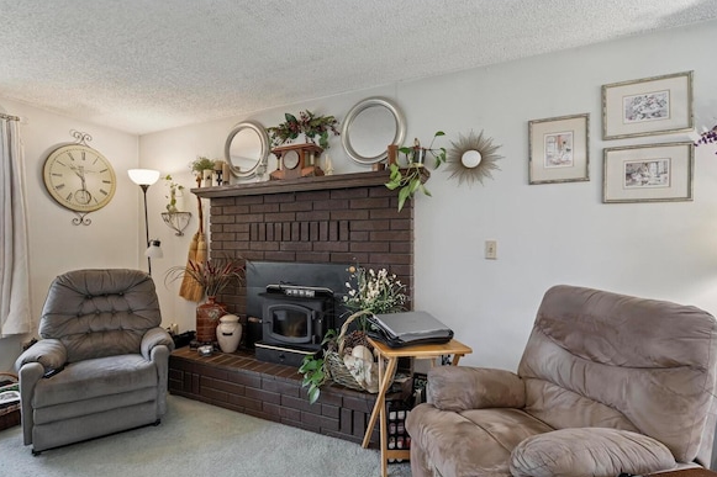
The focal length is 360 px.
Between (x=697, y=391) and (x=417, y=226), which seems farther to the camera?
(x=417, y=226)

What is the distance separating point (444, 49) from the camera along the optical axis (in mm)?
2223

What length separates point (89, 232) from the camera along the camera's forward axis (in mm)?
3335

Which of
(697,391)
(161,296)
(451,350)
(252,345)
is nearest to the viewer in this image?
(697,391)

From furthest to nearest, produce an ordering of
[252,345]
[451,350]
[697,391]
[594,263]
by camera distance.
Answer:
[252,345] → [594,263] → [451,350] → [697,391]

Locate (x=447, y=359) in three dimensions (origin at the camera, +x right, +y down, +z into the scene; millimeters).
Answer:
(580, 797, 2383)

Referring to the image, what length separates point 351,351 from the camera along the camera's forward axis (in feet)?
7.36

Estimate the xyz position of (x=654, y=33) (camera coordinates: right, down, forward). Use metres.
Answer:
(1.64, -1.14, 2.08)

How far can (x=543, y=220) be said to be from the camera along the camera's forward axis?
7.53 ft

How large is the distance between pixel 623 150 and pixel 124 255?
14.0 feet

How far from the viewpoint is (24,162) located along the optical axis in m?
2.85

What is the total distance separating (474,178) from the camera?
245 centimetres

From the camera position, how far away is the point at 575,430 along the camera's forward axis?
1.22 meters

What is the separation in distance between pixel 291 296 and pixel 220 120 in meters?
1.84

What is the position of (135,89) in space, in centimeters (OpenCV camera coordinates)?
(-169, -113, 266)

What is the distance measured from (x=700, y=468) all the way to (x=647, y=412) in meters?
0.20

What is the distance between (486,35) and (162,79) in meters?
2.17

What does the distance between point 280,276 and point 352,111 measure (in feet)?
4.72

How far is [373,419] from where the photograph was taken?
203cm

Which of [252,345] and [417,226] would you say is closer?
[417,226]

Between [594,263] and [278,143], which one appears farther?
[278,143]

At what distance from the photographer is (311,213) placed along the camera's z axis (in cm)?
286

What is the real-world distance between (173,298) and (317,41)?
283 cm
